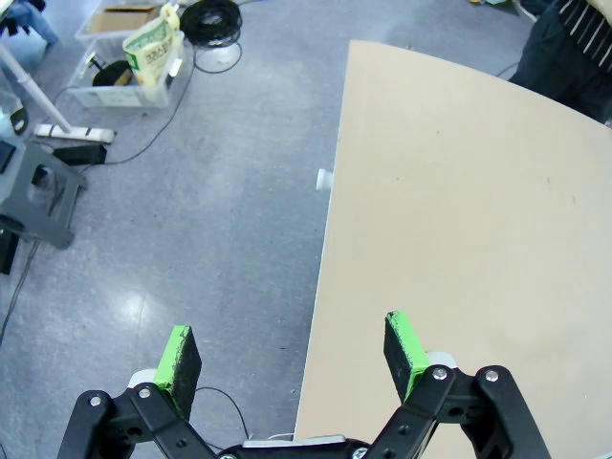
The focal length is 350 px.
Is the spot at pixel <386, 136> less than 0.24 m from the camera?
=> no
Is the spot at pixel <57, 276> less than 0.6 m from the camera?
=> no
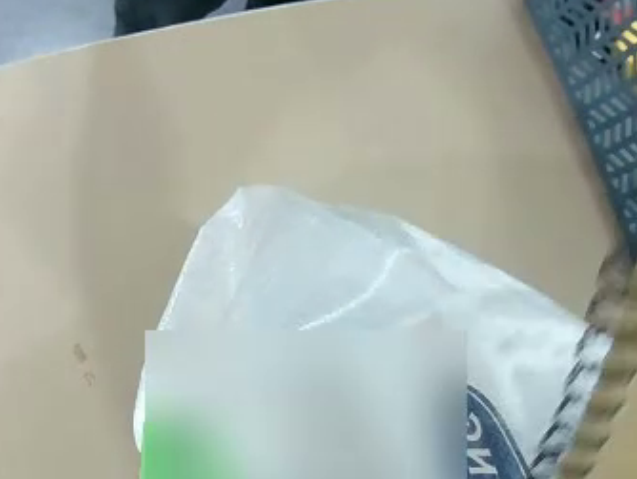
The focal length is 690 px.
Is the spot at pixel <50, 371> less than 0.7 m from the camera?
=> yes
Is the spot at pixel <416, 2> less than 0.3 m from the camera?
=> no
